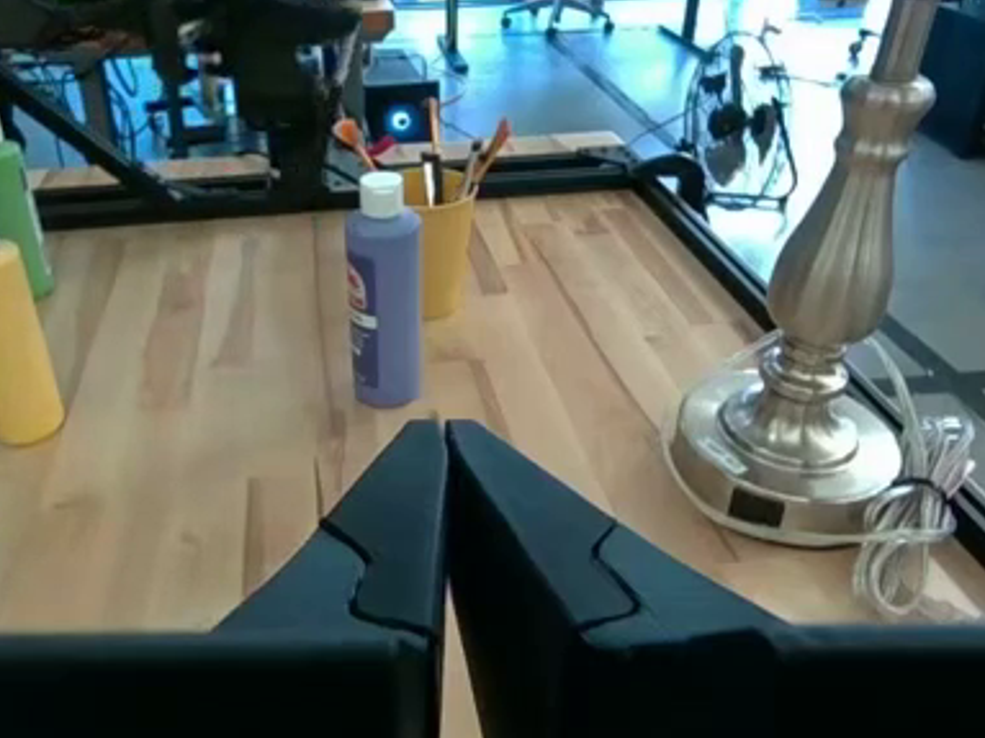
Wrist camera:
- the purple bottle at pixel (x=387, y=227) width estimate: 1.8 in.
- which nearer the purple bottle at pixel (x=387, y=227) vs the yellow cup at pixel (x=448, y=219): The purple bottle.
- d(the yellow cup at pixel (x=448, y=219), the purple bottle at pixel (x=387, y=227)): 4.9 in.
